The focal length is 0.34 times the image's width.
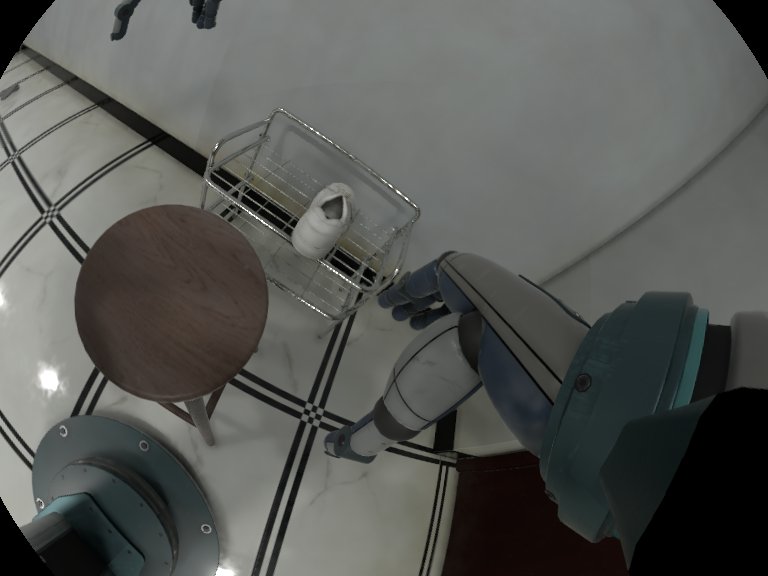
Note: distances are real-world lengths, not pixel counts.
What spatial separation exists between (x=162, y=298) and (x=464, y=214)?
32.11 inches

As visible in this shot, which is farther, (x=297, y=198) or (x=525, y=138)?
(x=297, y=198)

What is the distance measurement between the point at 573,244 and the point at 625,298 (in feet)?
0.930

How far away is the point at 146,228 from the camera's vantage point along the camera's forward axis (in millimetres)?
260

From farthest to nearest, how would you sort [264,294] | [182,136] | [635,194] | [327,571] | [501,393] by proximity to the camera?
[182,136]
[635,194]
[327,571]
[264,294]
[501,393]

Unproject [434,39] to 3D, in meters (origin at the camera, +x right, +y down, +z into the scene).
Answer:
(0.126, -0.621, 0.442)

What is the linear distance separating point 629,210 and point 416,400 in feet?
3.429

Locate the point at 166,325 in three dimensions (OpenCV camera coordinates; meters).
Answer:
(-0.261, 0.045, 0.238)

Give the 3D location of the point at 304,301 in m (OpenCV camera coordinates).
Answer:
(-0.202, 0.034, 0.647)

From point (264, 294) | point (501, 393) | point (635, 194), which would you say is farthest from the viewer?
point (635, 194)

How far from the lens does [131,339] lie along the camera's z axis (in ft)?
0.655

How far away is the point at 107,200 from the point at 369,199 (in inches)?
38.85

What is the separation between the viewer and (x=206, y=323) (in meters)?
0.274

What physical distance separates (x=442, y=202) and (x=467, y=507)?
1.141 m

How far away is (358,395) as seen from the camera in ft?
2.771

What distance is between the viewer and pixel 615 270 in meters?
0.648

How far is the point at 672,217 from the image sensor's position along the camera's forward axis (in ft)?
1.566

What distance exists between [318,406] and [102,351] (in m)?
0.656

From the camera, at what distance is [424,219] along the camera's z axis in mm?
852

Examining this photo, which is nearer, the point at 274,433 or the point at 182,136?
the point at 274,433

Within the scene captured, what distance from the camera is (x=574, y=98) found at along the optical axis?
17.63 inches

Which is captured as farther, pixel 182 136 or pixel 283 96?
pixel 182 136

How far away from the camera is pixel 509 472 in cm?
72.4
